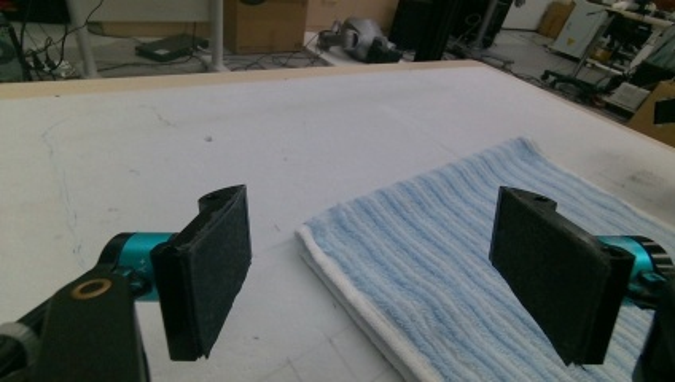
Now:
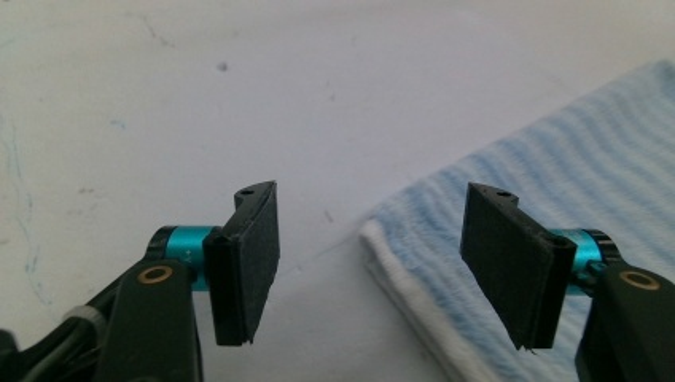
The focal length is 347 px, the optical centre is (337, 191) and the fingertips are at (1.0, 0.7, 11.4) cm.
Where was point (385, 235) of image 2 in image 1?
[312, 234]
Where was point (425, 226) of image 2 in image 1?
[340, 230]
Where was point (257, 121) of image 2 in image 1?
[231, 172]
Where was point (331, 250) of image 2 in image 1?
[278, 247]
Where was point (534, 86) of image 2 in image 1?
[429, 151]
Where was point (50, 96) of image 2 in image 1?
[88, 154]
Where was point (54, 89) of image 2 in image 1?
[91, 151]
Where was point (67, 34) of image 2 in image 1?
[100, 117]
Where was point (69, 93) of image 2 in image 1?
[101, 153]
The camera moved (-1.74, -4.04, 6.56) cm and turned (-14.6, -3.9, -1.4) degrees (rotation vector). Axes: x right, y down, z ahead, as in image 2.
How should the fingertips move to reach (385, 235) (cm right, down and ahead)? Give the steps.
In image 1: (312, 234)
Lens distortion: small
With the camera's turn undone = (312, 234) rotated by (14.6, 3.9, 1.4) degrees = (336, 145)
Parallax in y = 145 − 235 = -90 px
Pixels from centre = 145 − 191 = -46 px
Depth = (focal length × move down − pixels from centre × move ahead) ÷ parallax = (347 × (-4.04) − (-46) × 6.56) ÷ (-90) = (-1401.88 − (-301.76)) ÷ (-90) = -1100.12 ÷ (-90) = 12.2 cm
Right of the camera = (x − centre x) × depth ÷ focal length = (385 − 337) × 12.2 ÷ 347 = 1.7 cm
Down from the camera = (y − centre y) × depth ÷ focal length = (235 − 191) × 12.2 ÷ 347 = 1.5 cm
Offset = (right, down, depth) − fingertips = (1.7, 1.5, 12.2) − (1.0, 0.7, 11.4) = (0.7, 0.8, 0.8) cm
Between the fingers? maybe
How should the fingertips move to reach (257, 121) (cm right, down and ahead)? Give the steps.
In image 1: (231, 172)
Lens distortion: small
With the camera's turn undone = (231, 172) rotated by (14.6, 3.9, 1.4) degrees = (254, 79)
Parallax in y = 79 − 121 = -42 px
Pixels from centre = 79 − 191 = -112 px
Depth = (focal length × move down − pixels from centre × move ahead) ÷ parallax = (347 × (-4.04) − (-112) × 6.56) ÷ (-42) = (-1401.88 − (-734.72)) ÷ (-42) = -667.16 ÷ (-42) = 15.9 cm
Right of the camera = (x − centre x) × depth ÷ focal length = (257 − 337) × 15.9 ÷ 347 = -3.7 cm
Down from the camera = (y − centre y) × depth ÷ focal length = (121 − 191) × 15.9 ÷ 347 = -3.2 cm
Offset = (right, down, depth) − fingertips = (-3.7, -3.2, 15.9) − (1.0, 0.7, 11.4) = (-4.7, -3.9, 4.5) cm
Between the fingers? no
